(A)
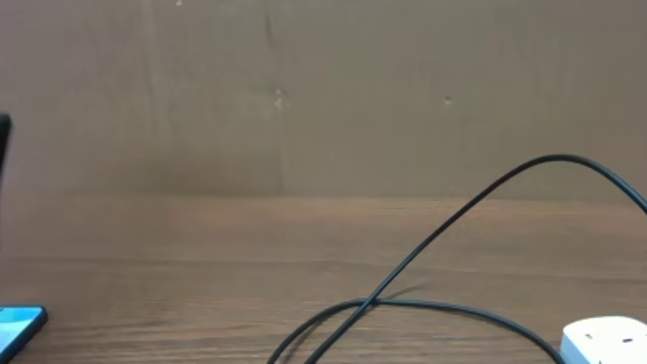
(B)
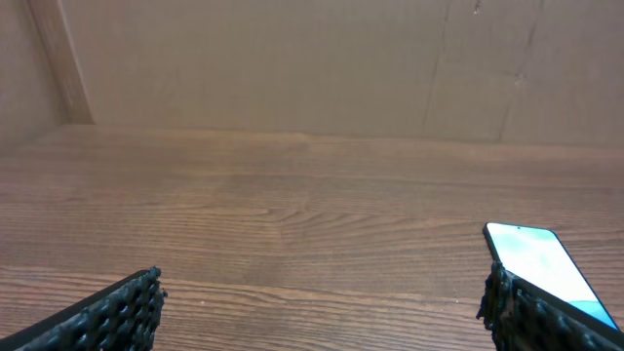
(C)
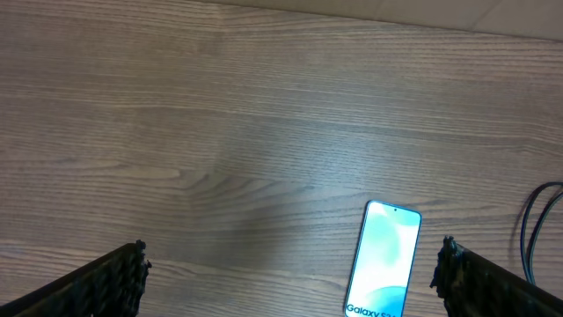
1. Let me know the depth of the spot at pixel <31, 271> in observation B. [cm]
Along the camera's viewing axis, the spot at pixel <31, 271> in observation B is 31.3 centimetres out.
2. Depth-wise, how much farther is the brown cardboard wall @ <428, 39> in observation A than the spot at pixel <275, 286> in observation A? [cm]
The brown cardboard wall @ <428, 39> in observation A is farther from the camera than the spot at pixel <275, 286> in observation A by 9.8 centimetres.
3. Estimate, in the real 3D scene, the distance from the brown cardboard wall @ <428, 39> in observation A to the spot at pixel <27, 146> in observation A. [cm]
The distance of the brown cardboard wall @ <428, 39> in observation A from the spot at pixel <27, 146> in observation A is about 51.3 centimetres.
